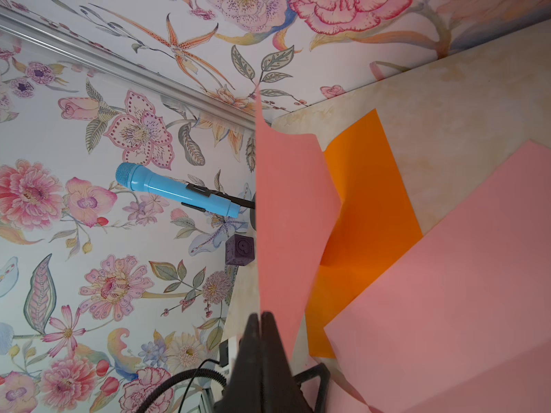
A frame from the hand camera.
distance from camera to the point at (495, 252) (millimeters)? Roughly is fine.
212
Estimate depth: the point at (337, 355). I need it in millimeters. Roughly is fine.
321
Need to know how much deeper the point at (340, 128) is than the point at (418, 210). I need it in millimeters. Roughly is fine.
131
camera to the point at (373, 370) distance pls
I need it in millimeters. Roughly is fine.
278
Tell me how far into the scene the point at (429, 113) sits, measured from the camera. I need it in millimeters. Roughly is fine.
280
